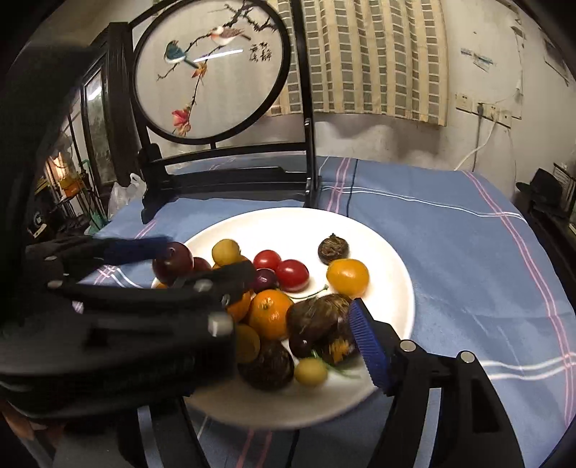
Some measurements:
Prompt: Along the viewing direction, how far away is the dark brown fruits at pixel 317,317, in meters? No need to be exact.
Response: around 0.15 meters

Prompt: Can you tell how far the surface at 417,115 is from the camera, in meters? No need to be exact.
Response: around 0.64 meters

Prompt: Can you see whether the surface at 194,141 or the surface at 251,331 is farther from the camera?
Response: the surface at 194,141

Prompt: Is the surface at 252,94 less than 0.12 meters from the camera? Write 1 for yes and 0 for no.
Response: 0

